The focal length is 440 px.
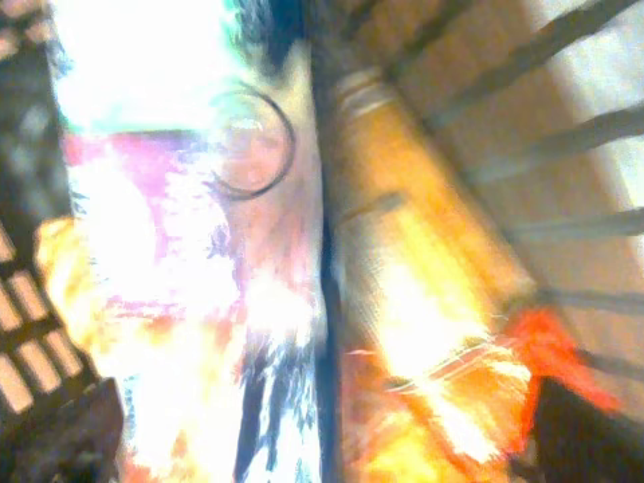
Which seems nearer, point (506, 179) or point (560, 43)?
point (560, 43)

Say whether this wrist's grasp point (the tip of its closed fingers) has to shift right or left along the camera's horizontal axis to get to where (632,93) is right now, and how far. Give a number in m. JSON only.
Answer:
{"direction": "right", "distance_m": 0.097}

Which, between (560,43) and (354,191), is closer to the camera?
(560,43)

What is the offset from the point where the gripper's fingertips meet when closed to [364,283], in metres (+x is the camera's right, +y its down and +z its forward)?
(0.018, -0.015, 0.111)

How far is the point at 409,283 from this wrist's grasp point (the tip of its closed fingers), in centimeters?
11.8

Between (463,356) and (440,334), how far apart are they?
1.5cm

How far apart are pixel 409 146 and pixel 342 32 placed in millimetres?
66

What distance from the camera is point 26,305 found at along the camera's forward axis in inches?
9.29

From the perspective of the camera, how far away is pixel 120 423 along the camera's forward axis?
0.300 feet

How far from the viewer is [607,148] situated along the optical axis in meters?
0.152

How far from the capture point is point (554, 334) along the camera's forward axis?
210 millimetres

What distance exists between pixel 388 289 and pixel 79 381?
0.577 feet

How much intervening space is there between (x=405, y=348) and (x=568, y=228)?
0.291 feet

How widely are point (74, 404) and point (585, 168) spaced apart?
0.177 meters

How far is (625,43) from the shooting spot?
0.130m

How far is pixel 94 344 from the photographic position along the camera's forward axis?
0.656 feet

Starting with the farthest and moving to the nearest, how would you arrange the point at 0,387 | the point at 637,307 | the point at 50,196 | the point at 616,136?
the point at 50,196, the point at 0,387, the point at 637,307, the point at 616,136

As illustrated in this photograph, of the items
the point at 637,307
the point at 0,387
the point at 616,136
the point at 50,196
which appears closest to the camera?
the point at 616,136

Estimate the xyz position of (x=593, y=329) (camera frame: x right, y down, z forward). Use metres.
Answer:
(0.125, 0.040, 0.195)

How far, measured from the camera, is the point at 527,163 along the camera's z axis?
0.185m

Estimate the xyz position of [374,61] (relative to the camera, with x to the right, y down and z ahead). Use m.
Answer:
(0.026, -0.090, 0.215)

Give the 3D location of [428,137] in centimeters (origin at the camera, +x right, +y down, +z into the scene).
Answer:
(5.4, -5.2, 21.6)

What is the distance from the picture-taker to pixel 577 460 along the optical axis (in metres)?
0.074

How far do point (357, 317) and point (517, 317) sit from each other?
0.257 feet

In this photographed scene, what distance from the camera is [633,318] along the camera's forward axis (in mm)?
175

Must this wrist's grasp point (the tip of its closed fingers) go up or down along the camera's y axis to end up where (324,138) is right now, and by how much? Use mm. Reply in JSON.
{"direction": "up", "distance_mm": 83}

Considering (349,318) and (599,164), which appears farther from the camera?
(349,318)
